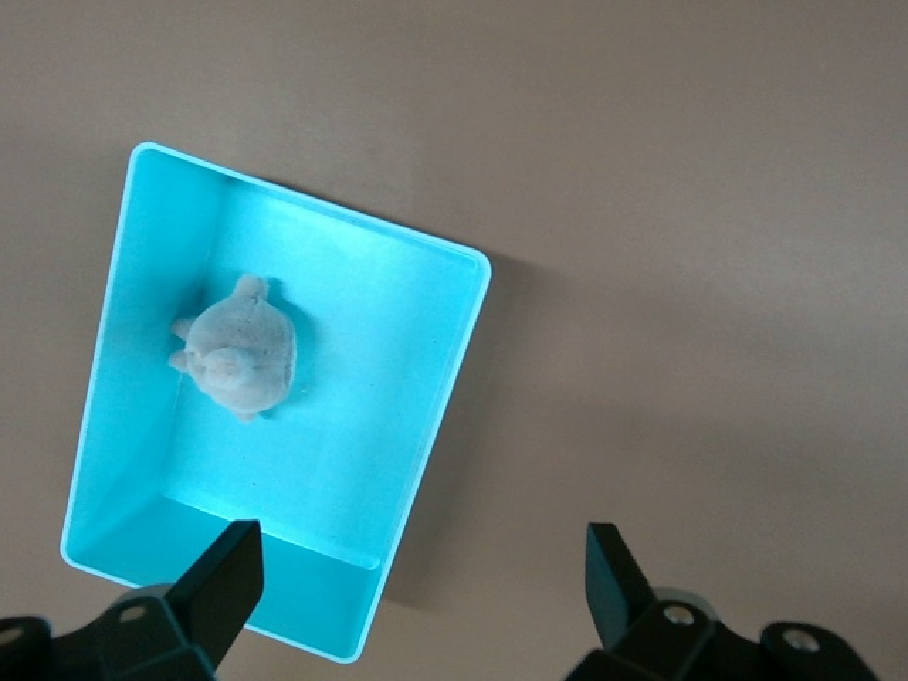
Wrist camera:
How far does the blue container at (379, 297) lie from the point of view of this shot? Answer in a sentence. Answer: That's 18 in.
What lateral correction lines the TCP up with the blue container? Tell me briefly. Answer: 2 in left, roughly.
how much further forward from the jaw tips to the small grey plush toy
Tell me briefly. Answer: Still 9 in.
